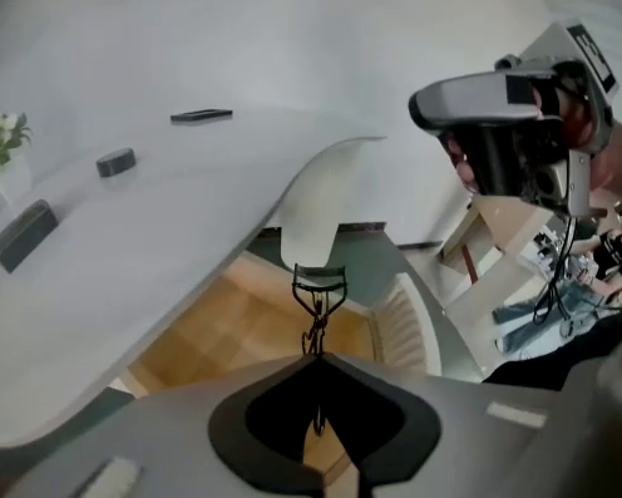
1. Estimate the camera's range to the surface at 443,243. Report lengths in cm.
187.8 centimetres
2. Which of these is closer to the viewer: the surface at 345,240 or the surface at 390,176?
The surface at 390,176
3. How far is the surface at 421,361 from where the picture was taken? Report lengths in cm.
13.9 centimetres
